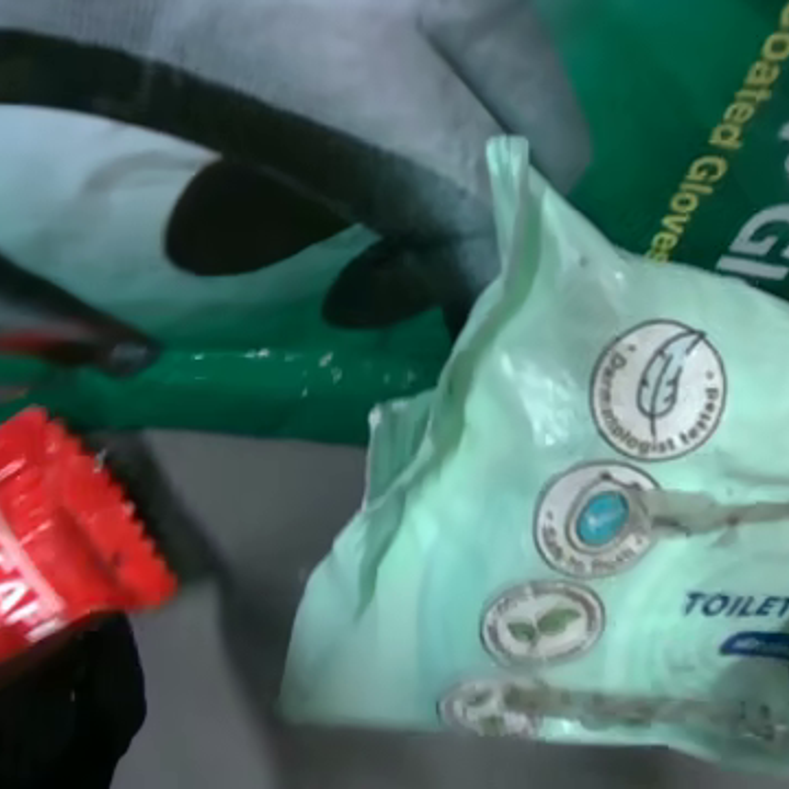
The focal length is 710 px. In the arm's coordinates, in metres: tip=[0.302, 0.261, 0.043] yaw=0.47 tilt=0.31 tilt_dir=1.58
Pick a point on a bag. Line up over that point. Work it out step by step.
Bag: at (678, 472)
Going straight down, the gripper lands at: (470, 648)
Error right in the picture ~ 0.021 m
Error up in the picture ~ 0.028 m
Picture right, in the arm's axes = (cos(yaw), sin(yaw)) = (cos(0.47), sin(0.47)) = (0.892, 0.453)
Picture up, in the arm's axes = (-sin(yaw), cos(yaw)) = (-0.453, 0.892)
Move = error right * picture right + error up * picture up = 0.021 * (0.892, 0.453) + 0.028 * (-0.453, 0.892) = (0.006, 0.034) m
Goal = tip + move = (0.302, 0.261) + (0.006, 0.034) = (0.308, 0.295) m
Distance to move = sqrt(0.006**2 + 0.034**2) = 0.035 m
Already lined up (within 0.02 m)? 0.035 >= 0.02, so no
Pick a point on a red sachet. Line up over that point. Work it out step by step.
Red sachet: at (1, 551)
Going straight down, the gripper lands at: (470, 648)
Error right in the picture ~ -0.063 m
Error up in the picture ~ 0.012 m
Picture right, in the arm's axes = (cos(yaw), sin(yaw)) = (cos(0.47), sin(0.47)) = (0.892, 0.453)
Picture up, in the arm's axes = (-sin(yaw), cos(yaw)) = (-0.453, 0.892)
Move = error right * picture right + error up * picture up = -0.063 * (0.892, 0.453) + 0.012 * (-0.453, 0.892) = (-0.062, -0.018) m
Goal = tip + move = (0.302, 0.261) + (-0.062, -0.018) = (0.240, 0.243) m
Distance to move = sqrt((-0.062)**2 + (-0.018)**2) = 0.065 m
Already lined up (within 0.02 m)? 0.065 >= 0.02, so no
